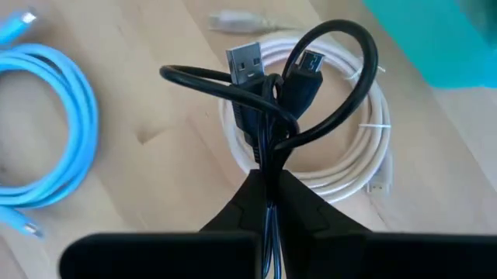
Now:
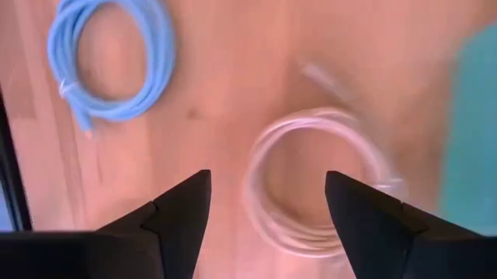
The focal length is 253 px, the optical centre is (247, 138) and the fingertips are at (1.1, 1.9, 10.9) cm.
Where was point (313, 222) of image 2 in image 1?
[332, 162]
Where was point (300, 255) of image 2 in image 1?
[338, 199]
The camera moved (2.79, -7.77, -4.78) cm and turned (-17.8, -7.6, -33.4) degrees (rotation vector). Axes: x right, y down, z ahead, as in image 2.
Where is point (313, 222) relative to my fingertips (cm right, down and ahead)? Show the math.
In image 1: (332, 162)
Lens distortion: small
With the camera's turn undone = (332, 162) rotated by (17.8, 7.6, 33.4) degrees = (362, 141)
Parallax in y = 141 - 222 = -81 px
Pixels from centre = 141 - 138 = 3 px
Depth = (focal length * move down - pixels from centre * move ahead) / parallax = (253 * (-7.77) - 3 * (-4.78)) / (-81) = (-1965.81 - (-14.34)) / (-81) = -1951.47 / (-81) = 24.1 cm
Right of the camera = (x - centre x) * depth / focal length = (313 - 247) * 24.1 / 253 = 6.3 cm
Down from the camera = (y - centre y) * depth / focal length = (222 - 138) * 24.1 / 253 = 8.0 cm
From the fingertips = (right, down, depth) - fingertips = (6.3, 8.0, 24.1) - (1.1, 1.9, 10.9) = (5.2, 6.1, 13.2) cm
Between the fingers? no
